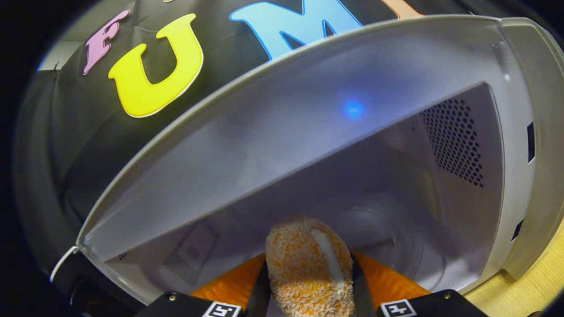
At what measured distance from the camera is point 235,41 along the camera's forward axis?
432 millimetres

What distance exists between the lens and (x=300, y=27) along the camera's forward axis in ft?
1.396

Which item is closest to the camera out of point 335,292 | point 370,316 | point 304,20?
point 370,316

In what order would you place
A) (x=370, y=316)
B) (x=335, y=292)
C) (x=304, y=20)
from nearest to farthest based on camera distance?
1. (x=370, y=316)
2. (x=335, y=292)
3. (x=304, y=20)

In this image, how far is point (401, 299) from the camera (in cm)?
5.7

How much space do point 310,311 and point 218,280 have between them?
0.057 meters

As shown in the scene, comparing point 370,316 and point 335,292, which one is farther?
point 335,292

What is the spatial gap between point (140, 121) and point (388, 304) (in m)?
0.619

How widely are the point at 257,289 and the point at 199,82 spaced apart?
0.507 m

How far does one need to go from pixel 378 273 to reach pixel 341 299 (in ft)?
0.091

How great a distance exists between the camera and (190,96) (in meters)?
0.449

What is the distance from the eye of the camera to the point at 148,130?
45.4 cm

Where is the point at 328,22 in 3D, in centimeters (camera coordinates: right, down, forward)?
(11.0, -43.3, 42.3)

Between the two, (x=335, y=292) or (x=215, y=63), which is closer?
(x=335, y=292)

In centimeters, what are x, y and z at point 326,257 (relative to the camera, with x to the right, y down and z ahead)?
(2.4, 6.3, 9.8)

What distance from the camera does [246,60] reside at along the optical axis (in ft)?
1.443

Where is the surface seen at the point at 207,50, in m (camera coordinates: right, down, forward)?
(-0.207, -0.323, 0.435)

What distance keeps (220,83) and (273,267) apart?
18.42 inches

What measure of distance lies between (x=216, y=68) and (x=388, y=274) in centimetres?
53.9

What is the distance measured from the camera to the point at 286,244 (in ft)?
0.354

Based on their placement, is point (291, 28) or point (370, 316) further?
point (291, 28)

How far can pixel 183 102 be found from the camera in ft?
1.476

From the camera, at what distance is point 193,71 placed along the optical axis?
1.408 ft
